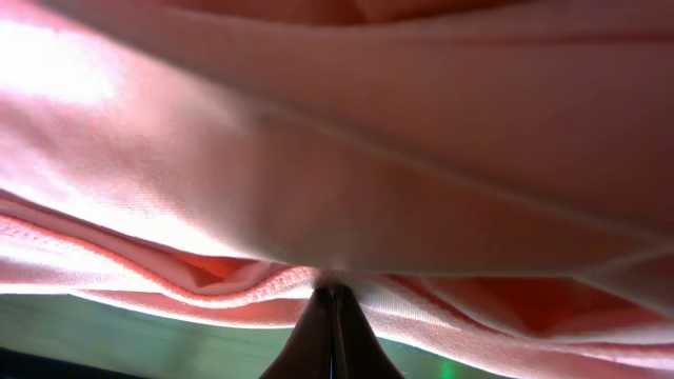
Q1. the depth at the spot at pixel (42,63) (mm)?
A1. The camera is 78 mm from the spot at pixel (42,63).

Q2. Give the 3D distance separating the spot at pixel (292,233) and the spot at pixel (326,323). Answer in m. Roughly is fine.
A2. Looks like 0.03 m.

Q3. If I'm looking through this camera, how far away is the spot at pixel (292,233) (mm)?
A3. It's 94 mm away.

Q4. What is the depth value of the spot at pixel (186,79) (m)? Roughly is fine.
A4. It's about 0.08 m away.

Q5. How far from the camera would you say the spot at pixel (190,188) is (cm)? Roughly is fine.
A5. About 9 cm from the camera.

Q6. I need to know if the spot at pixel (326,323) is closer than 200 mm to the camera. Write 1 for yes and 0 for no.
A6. 1

